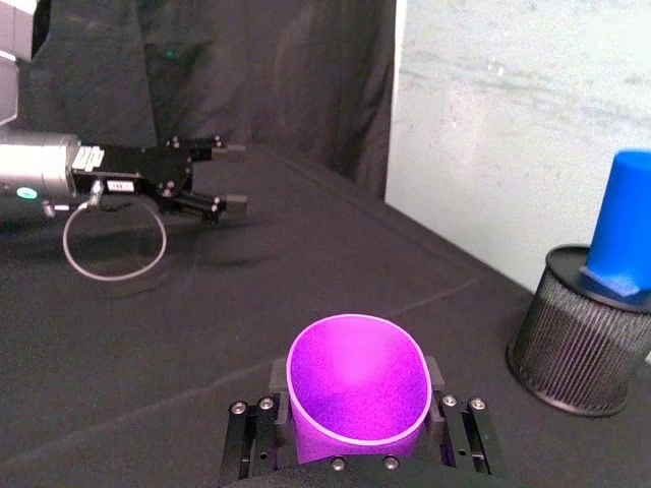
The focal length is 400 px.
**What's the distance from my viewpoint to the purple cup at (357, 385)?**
roughly 17.0 cm

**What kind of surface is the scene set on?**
A dark cloth-like covering

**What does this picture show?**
A gripper holds a purple cup over a dark surface, with another robot arm at the left and a blue cup on top of a black mesh container at the right.

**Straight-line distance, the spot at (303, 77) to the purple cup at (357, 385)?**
roughly 77.6 cm

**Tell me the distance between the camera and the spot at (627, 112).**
roughly 54.2 cm

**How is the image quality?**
The image is somewhat grainy and soft, but the main objects are easy to make out.

